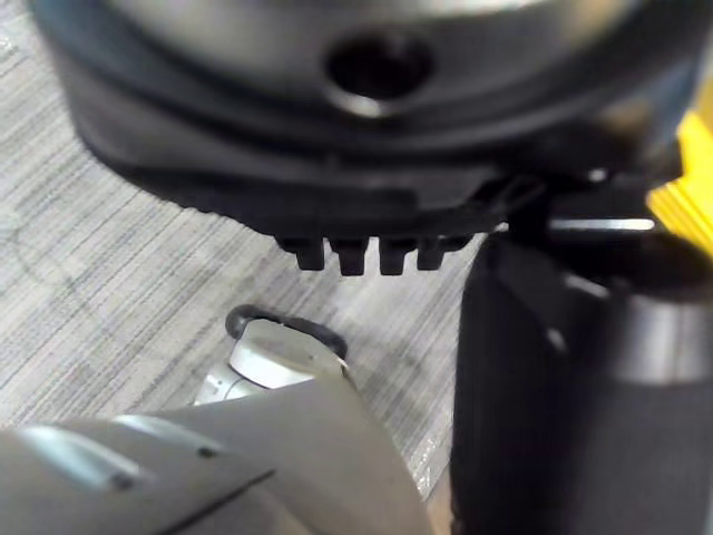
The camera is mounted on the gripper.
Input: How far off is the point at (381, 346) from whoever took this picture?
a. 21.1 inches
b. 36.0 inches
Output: a
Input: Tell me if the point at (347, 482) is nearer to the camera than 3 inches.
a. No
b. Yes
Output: a
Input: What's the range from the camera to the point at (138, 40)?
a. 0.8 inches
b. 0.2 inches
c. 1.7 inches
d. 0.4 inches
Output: c
